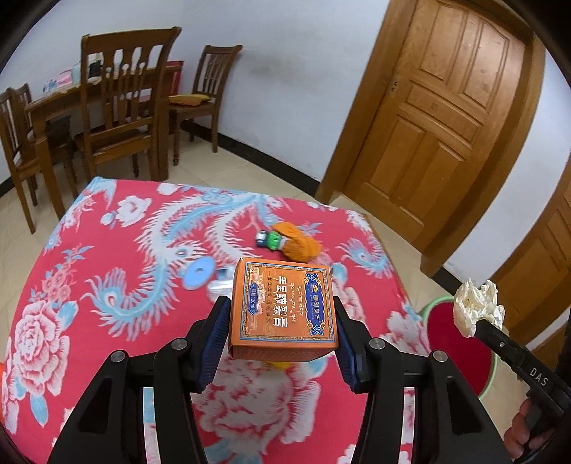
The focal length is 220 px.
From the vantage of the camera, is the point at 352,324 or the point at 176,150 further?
the point at 176,150

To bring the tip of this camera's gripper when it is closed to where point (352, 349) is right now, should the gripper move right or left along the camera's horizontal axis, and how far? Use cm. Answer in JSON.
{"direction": "right", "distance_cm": 2.8}

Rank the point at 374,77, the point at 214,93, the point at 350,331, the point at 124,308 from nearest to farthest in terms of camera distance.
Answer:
the point at 350,331 → the point at 124,308 → the point at 374,77 → the point at 214,93

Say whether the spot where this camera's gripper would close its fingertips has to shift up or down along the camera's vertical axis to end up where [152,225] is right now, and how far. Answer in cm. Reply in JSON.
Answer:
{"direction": "up", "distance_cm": 6.2}

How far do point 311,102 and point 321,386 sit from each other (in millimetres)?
1436

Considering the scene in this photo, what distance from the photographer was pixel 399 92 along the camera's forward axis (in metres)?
1.02

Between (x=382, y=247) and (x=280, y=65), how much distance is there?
4.663 ft

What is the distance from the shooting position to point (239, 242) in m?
0.29

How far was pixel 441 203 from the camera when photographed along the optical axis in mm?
1180

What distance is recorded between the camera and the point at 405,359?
69 mm

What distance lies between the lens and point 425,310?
0.33 metres

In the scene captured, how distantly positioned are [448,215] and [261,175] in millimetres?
1375

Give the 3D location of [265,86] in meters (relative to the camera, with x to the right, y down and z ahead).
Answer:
(-0.110, -1.107, 1.263)

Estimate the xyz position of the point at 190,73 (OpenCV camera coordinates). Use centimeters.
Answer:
(-81.4, -153.0, 140.6)

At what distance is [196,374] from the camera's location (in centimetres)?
6.4

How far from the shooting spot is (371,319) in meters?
0.26

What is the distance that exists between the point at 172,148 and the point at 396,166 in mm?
1702

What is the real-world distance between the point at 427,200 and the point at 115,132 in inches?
71.05

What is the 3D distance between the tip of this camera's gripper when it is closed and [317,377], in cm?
12.3

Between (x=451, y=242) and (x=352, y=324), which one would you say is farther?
(x=451, y=242)

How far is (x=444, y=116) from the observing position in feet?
2.99

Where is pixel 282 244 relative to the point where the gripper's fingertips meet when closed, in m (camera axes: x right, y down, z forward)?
(0.002, -0.035, 0.161)

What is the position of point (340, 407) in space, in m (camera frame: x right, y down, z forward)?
(0.059, 0.164, 0.171)

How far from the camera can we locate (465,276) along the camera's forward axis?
3.527ft

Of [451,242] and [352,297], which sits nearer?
[352,297]

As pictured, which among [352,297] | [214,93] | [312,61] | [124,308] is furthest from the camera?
[214,93]
